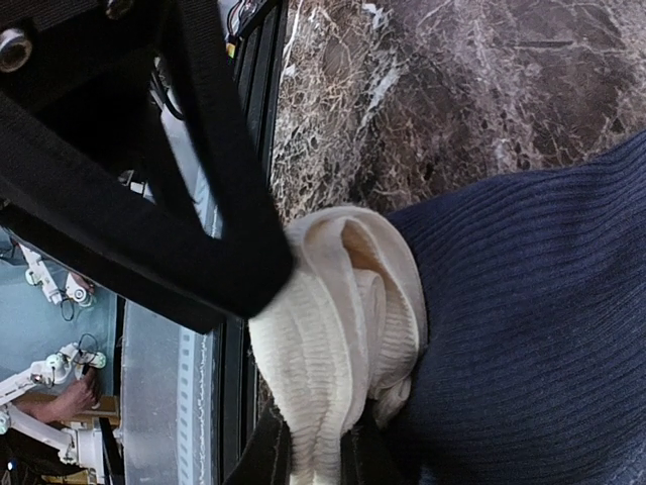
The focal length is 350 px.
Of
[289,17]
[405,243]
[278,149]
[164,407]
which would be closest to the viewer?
[405,243]

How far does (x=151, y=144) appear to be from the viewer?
102 mm

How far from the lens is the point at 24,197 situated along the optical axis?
0.039 metres

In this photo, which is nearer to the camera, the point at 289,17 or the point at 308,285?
the point at 308,285

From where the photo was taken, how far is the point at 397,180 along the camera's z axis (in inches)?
4.34

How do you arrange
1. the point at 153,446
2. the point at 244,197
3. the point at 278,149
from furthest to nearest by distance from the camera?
the point at 153,446, the point at 278,149, the point at 244,197

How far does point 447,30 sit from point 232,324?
0.176 meters

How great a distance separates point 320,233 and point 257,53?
23.8 cm

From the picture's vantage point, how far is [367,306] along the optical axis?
7.6cm

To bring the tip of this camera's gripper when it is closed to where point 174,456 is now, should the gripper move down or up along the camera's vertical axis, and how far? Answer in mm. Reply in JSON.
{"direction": "down", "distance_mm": 128}

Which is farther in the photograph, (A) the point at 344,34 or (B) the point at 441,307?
(A) the point at 344,34

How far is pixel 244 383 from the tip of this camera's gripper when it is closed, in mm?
85

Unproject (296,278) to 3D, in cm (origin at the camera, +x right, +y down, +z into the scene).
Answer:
(-0.4, 0.7, 7.0)

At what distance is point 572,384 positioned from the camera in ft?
0.165

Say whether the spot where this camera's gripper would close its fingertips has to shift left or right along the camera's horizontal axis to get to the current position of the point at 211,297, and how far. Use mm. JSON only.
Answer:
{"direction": "left", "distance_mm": 18}

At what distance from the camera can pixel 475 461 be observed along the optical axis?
0.061 metres

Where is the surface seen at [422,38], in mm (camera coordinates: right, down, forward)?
(41, -76, 109)

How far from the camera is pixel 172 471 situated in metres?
0.239

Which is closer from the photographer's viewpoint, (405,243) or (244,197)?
(244,197)

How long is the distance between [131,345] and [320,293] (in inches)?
20.40

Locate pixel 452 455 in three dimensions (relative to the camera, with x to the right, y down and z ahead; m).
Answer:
(0.032, 0.049, 0.066)

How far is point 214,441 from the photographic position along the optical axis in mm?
185

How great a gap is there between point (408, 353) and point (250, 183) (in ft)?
0.174

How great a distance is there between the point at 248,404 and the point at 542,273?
0.149 meters

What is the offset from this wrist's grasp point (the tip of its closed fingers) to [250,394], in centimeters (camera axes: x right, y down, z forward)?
(-3.2, 2.5, 6.7)

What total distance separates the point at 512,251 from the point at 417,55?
83 millimetres

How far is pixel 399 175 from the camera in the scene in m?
0.109
